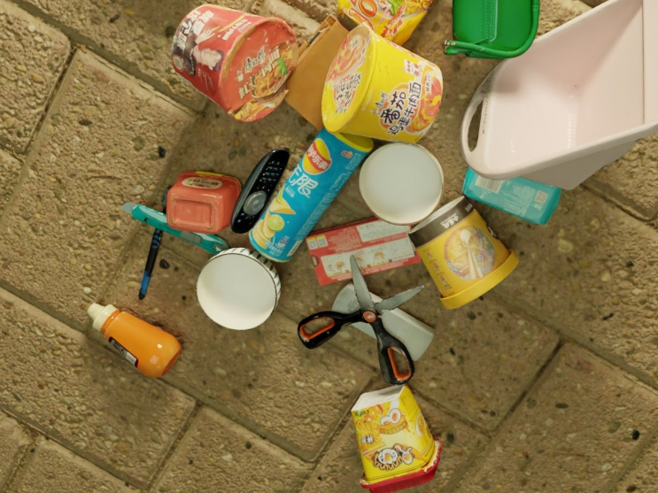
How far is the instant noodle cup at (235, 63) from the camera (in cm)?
103.1
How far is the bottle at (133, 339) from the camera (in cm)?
120.1
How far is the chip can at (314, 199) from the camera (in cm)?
109.8
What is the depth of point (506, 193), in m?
1.058
